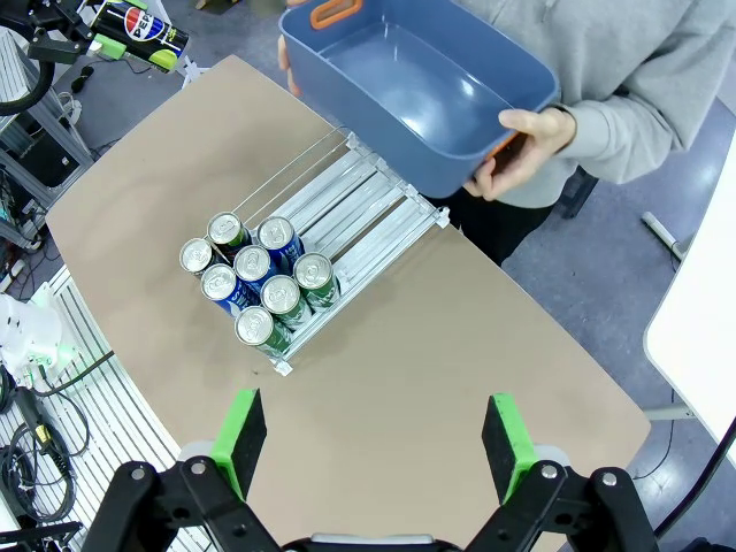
the dispenser @ <366, 190> depth (from camera)	0.719 m.
the bin @ <426, 86> camera range	0.502 m.
depth of point <214, 403>	0.624 m.
